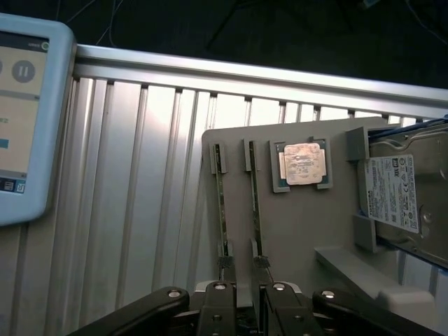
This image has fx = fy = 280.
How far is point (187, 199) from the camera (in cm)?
31.4
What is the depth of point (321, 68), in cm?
112.1
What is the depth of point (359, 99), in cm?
31.5
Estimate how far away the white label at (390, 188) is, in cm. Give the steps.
Real size ≈ 6.0 cm
Edge pixels: (388, 157), (393, 225)
Size in the image = √((393 − 388)² + (225 − 157)²) = 68 px
Depth = focal length × real size ÷ size in the image = 280 × 6.0 ÷ 68 = 24.7 cm
